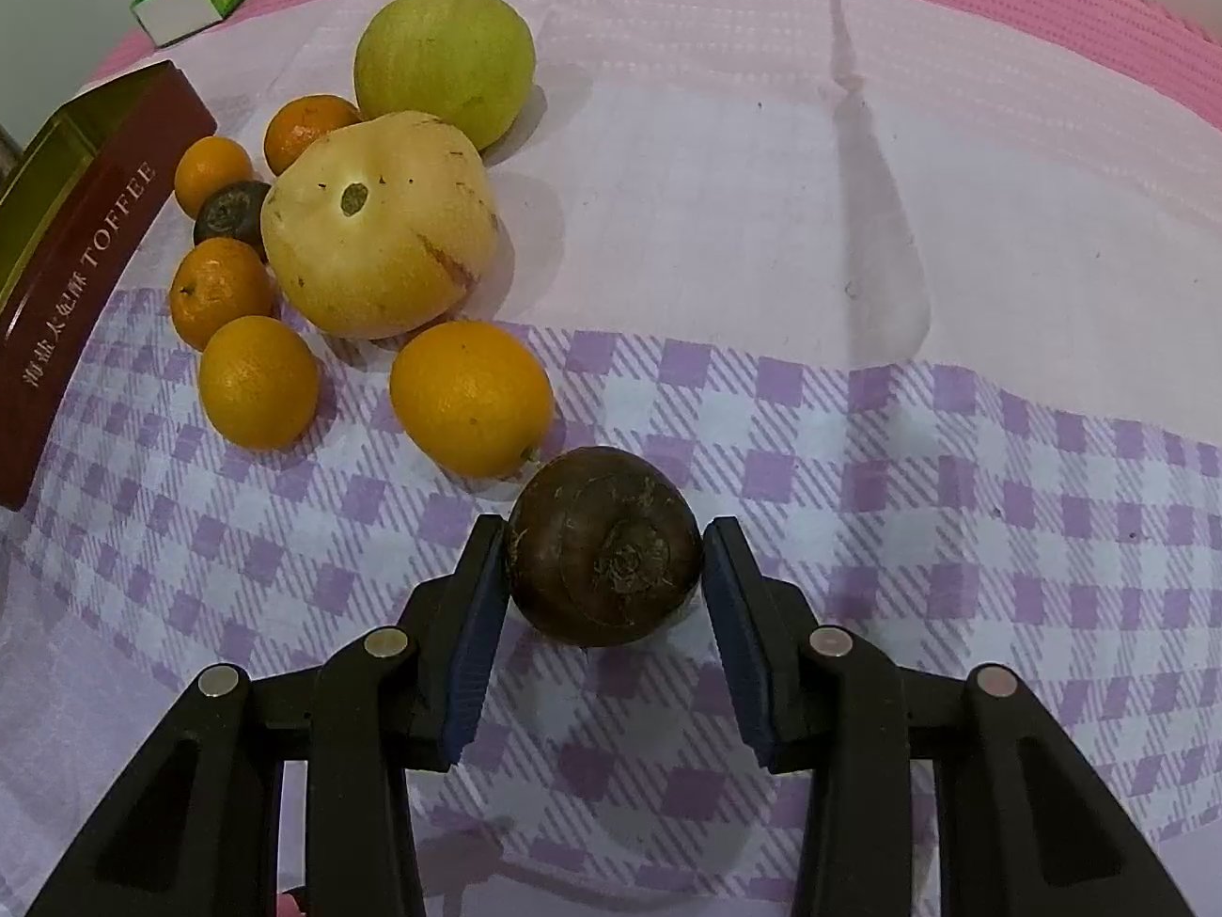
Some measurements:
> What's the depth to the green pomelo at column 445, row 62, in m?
Roughly 0.155 m
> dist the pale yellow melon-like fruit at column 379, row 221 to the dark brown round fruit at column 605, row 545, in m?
Roughly 0.092 m
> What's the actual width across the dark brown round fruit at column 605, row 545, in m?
Roughly 0.039 m
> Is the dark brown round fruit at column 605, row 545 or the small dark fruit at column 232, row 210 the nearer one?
The dark brown round fruit
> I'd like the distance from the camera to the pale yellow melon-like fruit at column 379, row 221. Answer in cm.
Roughly 13.0 cm
